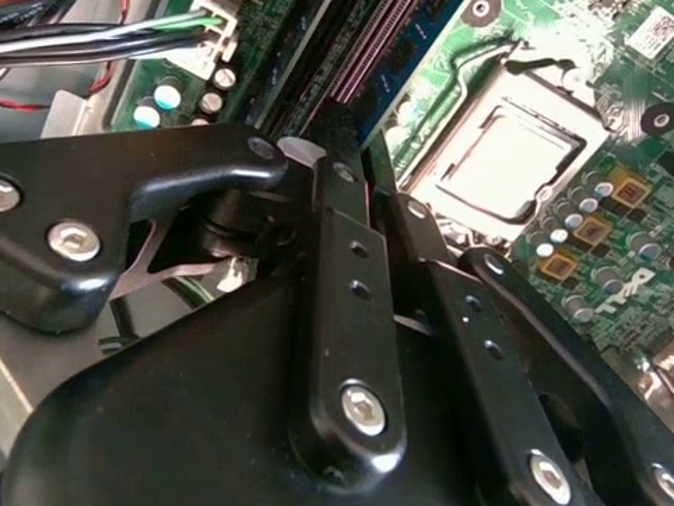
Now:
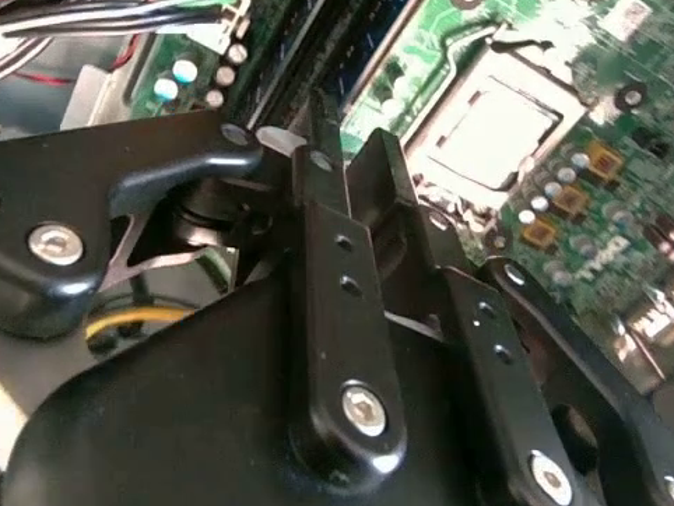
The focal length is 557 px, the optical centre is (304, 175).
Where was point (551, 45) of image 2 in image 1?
[572, 64]
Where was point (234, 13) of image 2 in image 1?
[219, 34]
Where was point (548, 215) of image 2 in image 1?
[568, 248]
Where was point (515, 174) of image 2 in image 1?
[531, 203]
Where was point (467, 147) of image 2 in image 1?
[480, 175]
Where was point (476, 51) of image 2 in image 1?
[489, 71]
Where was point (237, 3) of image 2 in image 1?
[221, 23]
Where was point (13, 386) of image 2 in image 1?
on the gripper
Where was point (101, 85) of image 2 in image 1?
[77, 111]
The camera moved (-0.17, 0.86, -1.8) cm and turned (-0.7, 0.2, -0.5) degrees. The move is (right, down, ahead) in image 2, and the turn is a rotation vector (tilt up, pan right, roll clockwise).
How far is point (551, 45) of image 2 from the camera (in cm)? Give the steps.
Match in image 1: (572, 64)
Lens distortion: small
Corrected for the turn = (572, 64) rotated by (0.7, -0.2, 0.5) degrees = (571, 59)
Disparity in x = 571 - 551 = 20 px
Pixels from centre = 571 - 304 = 267 px
Depth = (focal length * move right - pixels from centre * move ahead) / disparity = (557 * (-0.17) - 267 * (-1.8)) / 20 = (-94.69 - (-480.6)) / 20 = 385.91 / 20 = 19.3 cm
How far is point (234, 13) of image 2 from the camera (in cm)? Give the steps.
Match in image 1: (219, 34)
Lens distortion: small
Corrected for the turn = (219, 34) rotated by (0.7, -0.2, 0.5) degrees = (218, 26)
Disparity in x = 218 - 234 = -16 px
Pixels from centre = 218 - 304 = -86 px
Depth = (focal length * move right - pixels from centre * move ahead) / disparity = (557 * (-0.17) - (-86) * (-1.8)) / (-16) = (-94.69 - 154.8) / (-16) = -249.49 / (-16) = 15.6 cm
